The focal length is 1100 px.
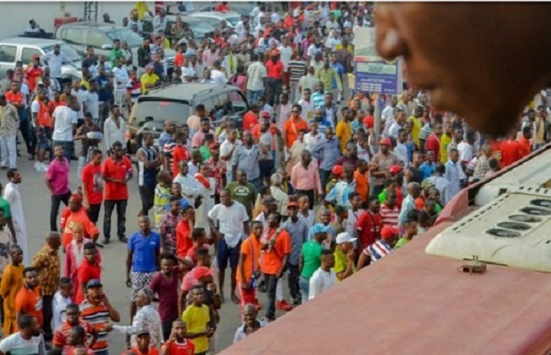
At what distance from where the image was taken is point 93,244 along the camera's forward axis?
11.7 m

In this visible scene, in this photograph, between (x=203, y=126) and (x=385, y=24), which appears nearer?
(x=385, y=24)

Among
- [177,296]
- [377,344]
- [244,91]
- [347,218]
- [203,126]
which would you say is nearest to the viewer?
[377,344]

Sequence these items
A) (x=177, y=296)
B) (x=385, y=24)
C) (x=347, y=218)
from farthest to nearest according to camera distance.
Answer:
(x=347, y=218) → (x=177, y=296) → (x=385, y=24)

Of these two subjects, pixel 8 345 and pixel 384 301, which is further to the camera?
pixel 8 345

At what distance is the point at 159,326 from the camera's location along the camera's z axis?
411 inches

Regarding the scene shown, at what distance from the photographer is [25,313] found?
10758mm

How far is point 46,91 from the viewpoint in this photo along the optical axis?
20.8 metres

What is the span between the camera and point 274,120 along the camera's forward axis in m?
22.7

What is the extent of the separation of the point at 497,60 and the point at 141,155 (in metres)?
15.3

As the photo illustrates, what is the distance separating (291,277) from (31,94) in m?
10.7

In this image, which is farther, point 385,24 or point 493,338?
point 493,338

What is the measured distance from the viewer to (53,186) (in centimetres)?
1561

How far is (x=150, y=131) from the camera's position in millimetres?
18703

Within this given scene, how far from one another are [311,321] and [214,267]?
8.22 meters

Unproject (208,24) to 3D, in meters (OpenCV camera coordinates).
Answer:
(-2.06, -4.68, 33.53)

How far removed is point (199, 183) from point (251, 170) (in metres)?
1.73

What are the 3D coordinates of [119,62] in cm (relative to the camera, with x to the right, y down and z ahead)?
(-352, -260, 2477)

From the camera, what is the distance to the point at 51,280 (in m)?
11.5

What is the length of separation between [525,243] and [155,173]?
988 cm

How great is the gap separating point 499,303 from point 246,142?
1059 centimetres

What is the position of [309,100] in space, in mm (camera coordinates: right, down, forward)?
(648, -1482, 21188)

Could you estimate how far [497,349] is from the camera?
548cm
